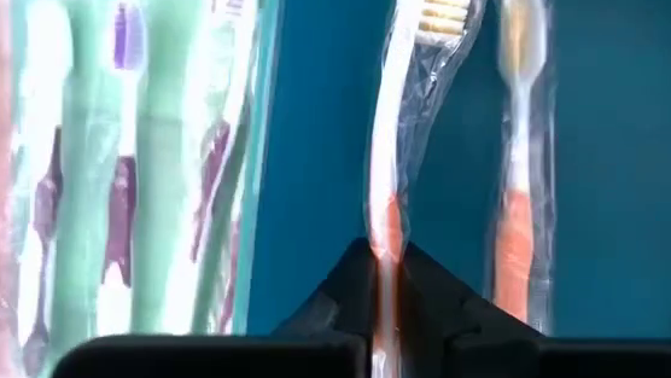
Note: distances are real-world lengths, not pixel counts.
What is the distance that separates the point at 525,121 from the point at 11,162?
233 millimetres

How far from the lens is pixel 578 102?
0.385 feet

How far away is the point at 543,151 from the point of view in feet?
0.397

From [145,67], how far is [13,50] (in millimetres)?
75

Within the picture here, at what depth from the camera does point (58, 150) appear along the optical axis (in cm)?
19.0

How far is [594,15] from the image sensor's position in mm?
114

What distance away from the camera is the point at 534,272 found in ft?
0.414

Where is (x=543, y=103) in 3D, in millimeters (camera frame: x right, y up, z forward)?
(65, 27, 119)

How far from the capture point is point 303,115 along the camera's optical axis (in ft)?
0.468

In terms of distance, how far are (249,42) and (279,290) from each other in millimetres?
97

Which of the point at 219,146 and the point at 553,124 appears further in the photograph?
the point at 219,146

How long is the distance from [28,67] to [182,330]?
14.4 cm

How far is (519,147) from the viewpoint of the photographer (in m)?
0.123

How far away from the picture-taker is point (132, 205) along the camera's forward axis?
0.181m

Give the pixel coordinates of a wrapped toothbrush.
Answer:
[397,128]

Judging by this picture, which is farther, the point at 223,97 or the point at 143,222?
the point at 143,222

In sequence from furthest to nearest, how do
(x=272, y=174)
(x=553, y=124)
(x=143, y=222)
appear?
(x=143, y=222)
(x=272, y=174)
(x=553, y=124)

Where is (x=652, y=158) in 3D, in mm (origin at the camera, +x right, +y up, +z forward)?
(96, 9, 114)
